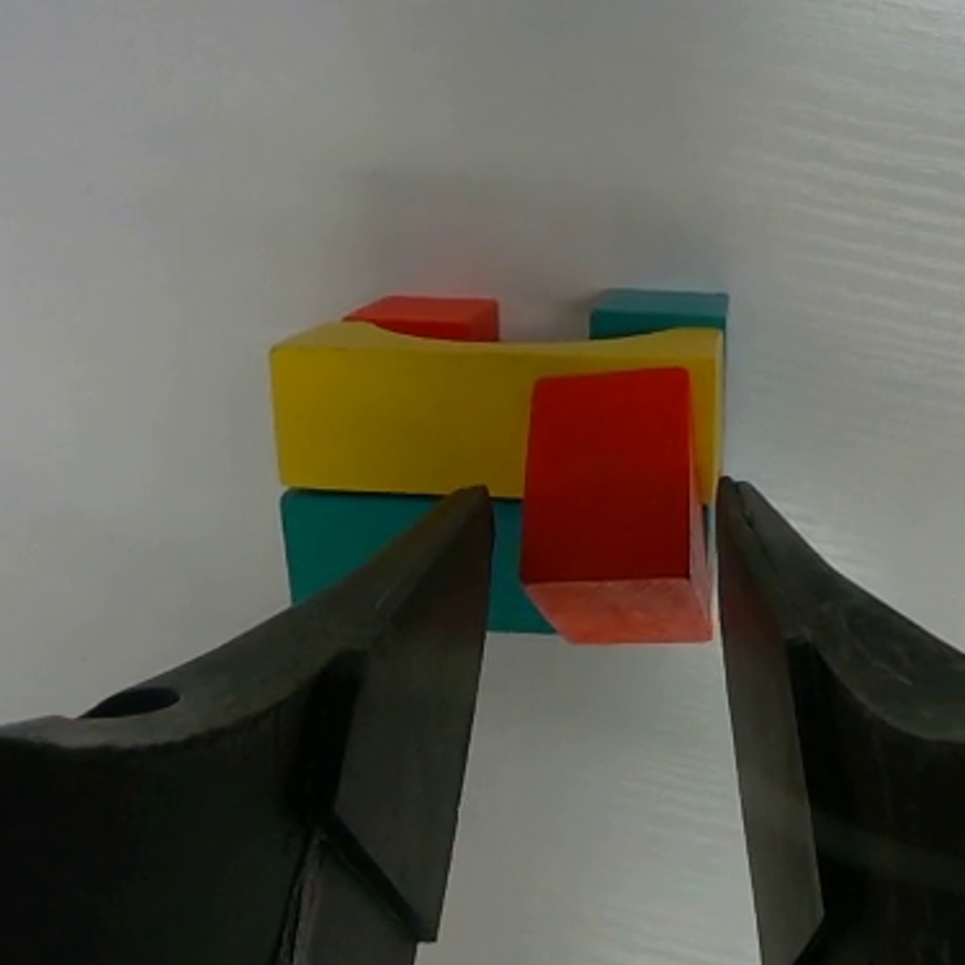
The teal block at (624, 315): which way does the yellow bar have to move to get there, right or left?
right
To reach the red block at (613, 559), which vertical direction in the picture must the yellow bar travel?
down
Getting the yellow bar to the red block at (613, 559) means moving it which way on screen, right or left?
right
